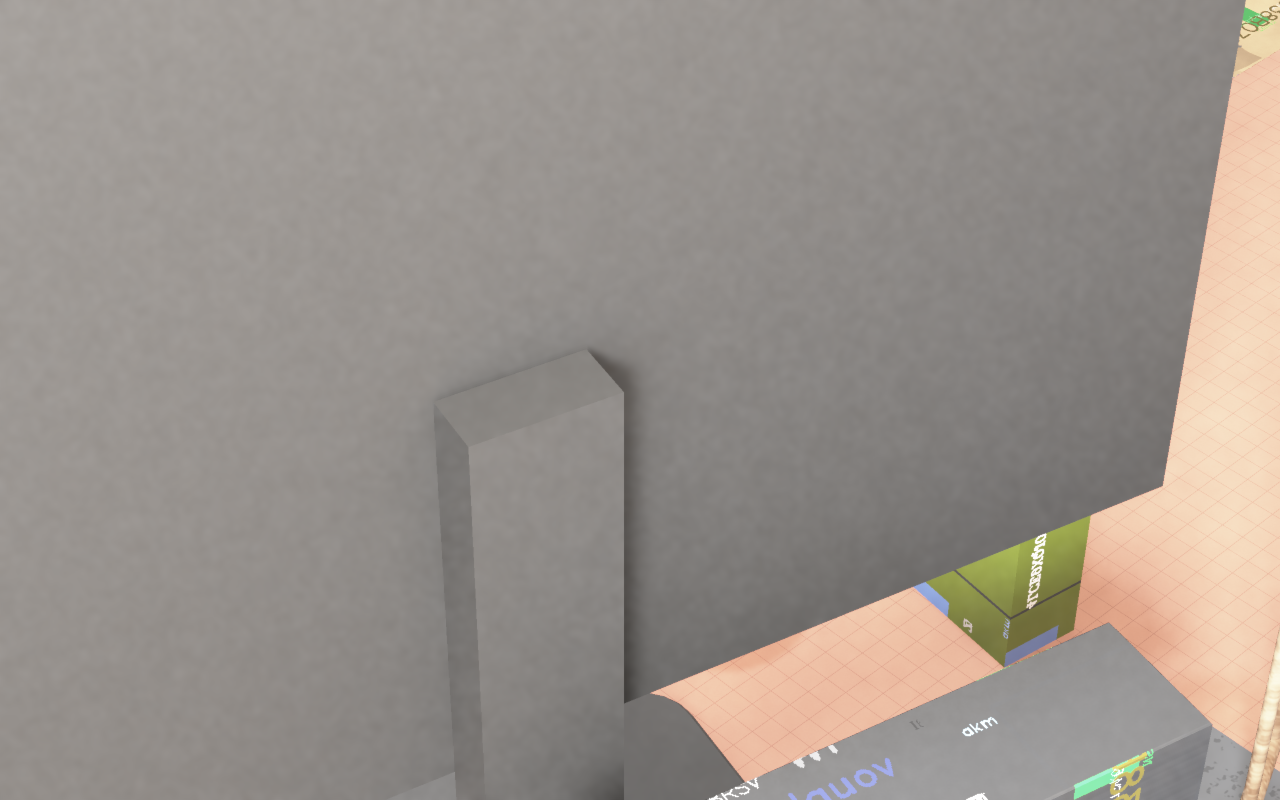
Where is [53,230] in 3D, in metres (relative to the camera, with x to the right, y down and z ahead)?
(-0.162, -0.047, 0.742)

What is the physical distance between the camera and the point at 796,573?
995 millimetres

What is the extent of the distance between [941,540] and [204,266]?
36.1cm

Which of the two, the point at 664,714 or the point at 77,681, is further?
the point at 664,714

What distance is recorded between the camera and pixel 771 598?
99.6 centimetres

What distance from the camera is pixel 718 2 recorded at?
0.816 m

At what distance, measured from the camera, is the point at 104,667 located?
0.847 meters

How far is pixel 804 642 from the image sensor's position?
1.163m

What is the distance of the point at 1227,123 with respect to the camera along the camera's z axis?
1473mm

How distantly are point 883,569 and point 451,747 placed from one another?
0.182 metres

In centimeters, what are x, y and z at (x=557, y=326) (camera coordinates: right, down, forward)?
(-2.6, -2.3, 86.0)

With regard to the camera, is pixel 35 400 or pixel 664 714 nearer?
pixel 35 400

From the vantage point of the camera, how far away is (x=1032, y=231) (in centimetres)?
95.1

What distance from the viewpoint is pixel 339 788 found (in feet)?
3.070

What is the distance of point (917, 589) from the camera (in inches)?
46.73

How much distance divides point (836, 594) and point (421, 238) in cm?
27.6

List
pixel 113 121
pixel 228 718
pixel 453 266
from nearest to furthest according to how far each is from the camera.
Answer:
pixel 113 121, pixel 453 266, pixel 228 718

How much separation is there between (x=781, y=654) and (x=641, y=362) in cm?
30.1

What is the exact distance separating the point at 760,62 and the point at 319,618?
9.10 inches

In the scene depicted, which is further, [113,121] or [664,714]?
[664,714]

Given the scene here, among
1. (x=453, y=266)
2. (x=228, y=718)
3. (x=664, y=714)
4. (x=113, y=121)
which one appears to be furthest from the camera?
(x=664, y=714)

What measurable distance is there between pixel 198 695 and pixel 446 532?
9.6 cm

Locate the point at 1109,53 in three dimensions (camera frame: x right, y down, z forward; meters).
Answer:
(0.160, -0.118, 0.918)
